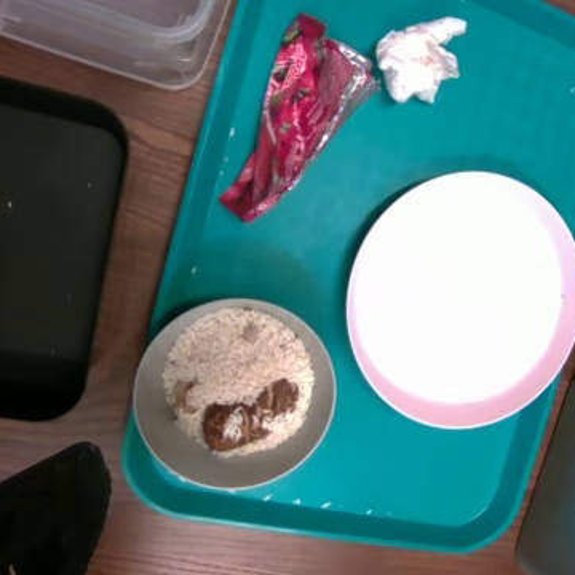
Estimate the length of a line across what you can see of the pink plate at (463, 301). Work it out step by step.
Physical size ~ 18.8 cm
Edges: (465, 173), (465, 427)
Size in pixels = 427 - 173 = 254 px
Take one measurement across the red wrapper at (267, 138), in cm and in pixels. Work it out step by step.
Physical size ~ 12.4 cm
Edges: (220, 200), (341, 45)
Size in pixels = sqrt((341 - 220)**2 + (200 - 45)**2) = 197 px
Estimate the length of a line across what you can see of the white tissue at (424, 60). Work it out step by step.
Physical size ~ 5.2 cm
Edges: (377, 60), (456, 60)
Size in pixels = 456 - 377 = 79 px
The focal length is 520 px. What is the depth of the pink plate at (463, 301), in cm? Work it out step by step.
Distance from the camera = focal length * physical size / size in pixels = 520 * 18.8 / 254 = 38.5 cm
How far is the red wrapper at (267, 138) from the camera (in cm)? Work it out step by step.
Distance from the camera = focal length * physical size / size in pixels = 520 * 12.4 / 197 = 32.7 cm
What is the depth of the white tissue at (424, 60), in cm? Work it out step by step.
Distance from the camera = focal length * physical size / size in pixels = 520 * 5.2 / 79 = 34.2 cm
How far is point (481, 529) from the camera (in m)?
0.414
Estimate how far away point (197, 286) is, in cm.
34.5
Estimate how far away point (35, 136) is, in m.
0.311
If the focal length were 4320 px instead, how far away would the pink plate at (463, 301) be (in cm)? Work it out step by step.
Distance from the camera = focal length * physical size / size in pixels = 4320 * 18.8 / 254 = 319.7 cm
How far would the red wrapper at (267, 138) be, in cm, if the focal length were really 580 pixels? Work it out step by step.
Distance from the camera = focal length * physical size / size in pixels = 580 * 12.4 / 197 = 36.5 cm
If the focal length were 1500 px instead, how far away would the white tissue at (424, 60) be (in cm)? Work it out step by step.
Distance from the camera = focal length * physical size / size in pixels = 1500 * 5.2 / 79 = 98.7 cm
